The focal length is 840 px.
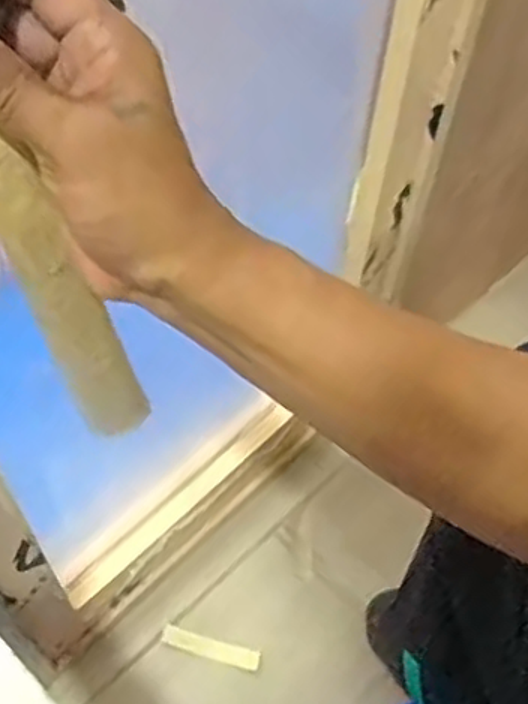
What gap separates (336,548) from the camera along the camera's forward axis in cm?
94.9

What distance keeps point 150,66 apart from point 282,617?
715 millimetres

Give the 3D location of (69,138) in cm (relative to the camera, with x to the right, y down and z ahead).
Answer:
(-7.2, -7.7, 31.5)

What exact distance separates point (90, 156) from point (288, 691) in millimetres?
730

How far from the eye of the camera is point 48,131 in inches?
12.38

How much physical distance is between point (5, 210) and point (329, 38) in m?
0.46

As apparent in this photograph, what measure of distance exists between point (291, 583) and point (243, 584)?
0.182ft

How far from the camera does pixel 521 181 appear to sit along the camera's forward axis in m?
1.13

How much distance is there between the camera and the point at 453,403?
0.35 metres

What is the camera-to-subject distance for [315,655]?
911 millimetres

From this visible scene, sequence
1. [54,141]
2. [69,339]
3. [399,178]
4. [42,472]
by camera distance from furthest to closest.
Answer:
1. [42,472]
2. [399,178]
3. [69,339]
4. [54,141]

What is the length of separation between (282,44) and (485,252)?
54.6 centimetres

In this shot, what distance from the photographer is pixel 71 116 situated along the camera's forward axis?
0.32 metres

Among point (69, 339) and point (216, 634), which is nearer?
point (69, 339)

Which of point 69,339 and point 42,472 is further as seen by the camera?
point 42,472

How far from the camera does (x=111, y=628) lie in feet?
2.90

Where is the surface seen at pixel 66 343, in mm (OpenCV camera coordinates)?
(-102, -4, 428)

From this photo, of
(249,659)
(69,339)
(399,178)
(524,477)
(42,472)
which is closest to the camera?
(524,477)

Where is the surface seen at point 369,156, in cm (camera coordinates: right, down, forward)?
(8.5, -15.8, 74.6)

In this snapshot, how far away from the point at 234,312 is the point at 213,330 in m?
0.02

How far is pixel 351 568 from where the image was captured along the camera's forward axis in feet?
3.10

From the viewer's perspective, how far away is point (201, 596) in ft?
2.99
